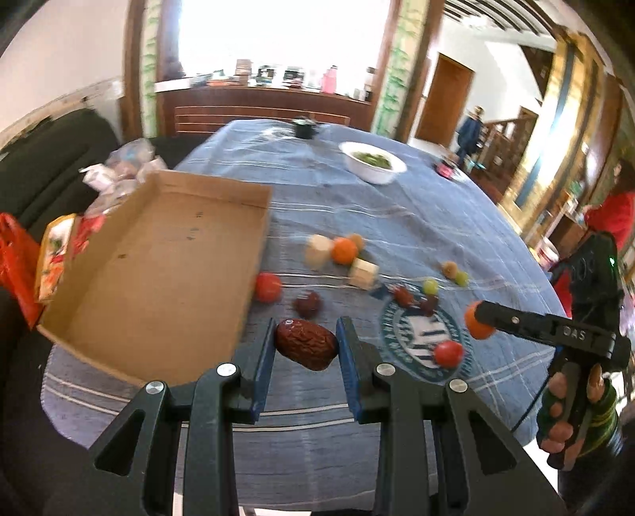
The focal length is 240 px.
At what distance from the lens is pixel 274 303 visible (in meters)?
0.26

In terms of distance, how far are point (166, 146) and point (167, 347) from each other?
47.30 inches

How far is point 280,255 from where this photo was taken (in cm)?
31.0

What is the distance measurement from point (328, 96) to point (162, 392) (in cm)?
136.3

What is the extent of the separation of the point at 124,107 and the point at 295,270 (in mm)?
1673

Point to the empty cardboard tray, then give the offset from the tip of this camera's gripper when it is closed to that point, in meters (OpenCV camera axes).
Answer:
(150,270), offset (-0.182, -0.023, 0.117)

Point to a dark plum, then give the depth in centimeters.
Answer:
(307,303), 24.3 centimeters

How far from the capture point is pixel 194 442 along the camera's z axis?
1.81 inches

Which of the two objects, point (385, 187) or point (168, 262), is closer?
point (168, 262)

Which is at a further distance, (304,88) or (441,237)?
(304,88)

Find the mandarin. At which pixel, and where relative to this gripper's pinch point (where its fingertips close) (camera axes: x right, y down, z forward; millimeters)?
[478, 326], offset (149, 22, 36)

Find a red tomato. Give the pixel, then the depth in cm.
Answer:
(449, 353), 21.5 cm

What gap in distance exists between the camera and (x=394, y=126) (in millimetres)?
1325

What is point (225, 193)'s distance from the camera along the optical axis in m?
0.36

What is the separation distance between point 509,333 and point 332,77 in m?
1.33

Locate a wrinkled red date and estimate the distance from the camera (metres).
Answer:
(305, 343), 0.108 metres

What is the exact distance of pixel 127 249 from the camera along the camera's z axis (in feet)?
0.85

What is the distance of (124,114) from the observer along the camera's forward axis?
1046 mm

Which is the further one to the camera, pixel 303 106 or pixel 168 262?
pixel 303 106

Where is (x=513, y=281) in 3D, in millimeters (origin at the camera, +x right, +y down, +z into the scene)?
(420, 42, 361)

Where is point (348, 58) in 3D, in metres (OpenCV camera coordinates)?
(0.240, -1.132, 1.016)

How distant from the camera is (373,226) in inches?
15.21
